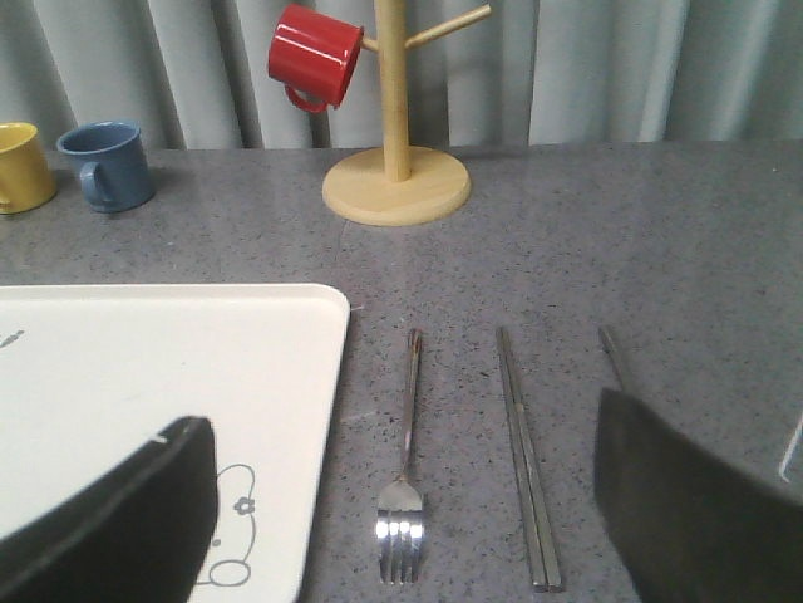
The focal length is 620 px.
To bring the tool in line with the tray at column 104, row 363, nudge it left.
From where the picture was taken, the fork handle at column 414, row 339 is about 44 cm away.
The gripper's remaining advance to be level with the tray is 29 cm.
